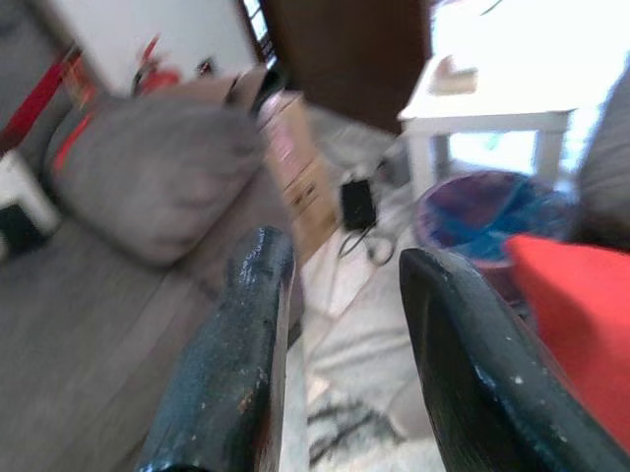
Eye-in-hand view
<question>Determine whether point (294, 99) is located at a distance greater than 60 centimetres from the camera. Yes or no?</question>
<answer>yes</answer>
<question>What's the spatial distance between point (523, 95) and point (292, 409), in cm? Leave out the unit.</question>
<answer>81.2</answer>
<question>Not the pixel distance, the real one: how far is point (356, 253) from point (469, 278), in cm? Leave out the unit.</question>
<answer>102.8</answer>
